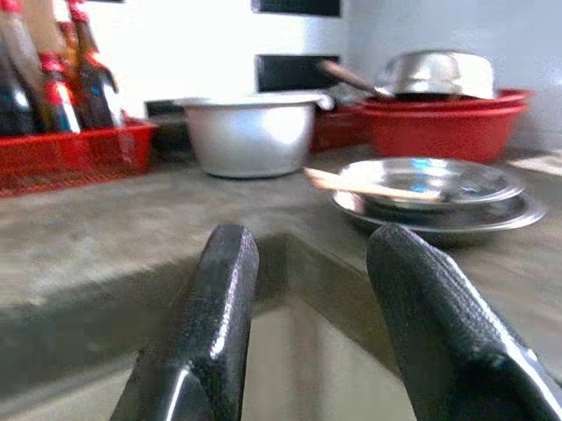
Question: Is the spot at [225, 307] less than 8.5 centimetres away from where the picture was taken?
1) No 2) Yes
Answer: 2)

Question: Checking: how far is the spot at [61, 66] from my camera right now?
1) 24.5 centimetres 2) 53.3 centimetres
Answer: 2)

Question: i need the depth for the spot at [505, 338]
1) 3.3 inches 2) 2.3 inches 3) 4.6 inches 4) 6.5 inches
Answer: 2)

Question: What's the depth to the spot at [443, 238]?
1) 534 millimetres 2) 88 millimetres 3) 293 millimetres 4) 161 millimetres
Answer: 3)

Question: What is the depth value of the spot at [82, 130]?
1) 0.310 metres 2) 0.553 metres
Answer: 2)

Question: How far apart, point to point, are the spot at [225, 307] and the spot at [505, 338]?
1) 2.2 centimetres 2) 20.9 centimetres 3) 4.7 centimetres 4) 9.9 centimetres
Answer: 3)

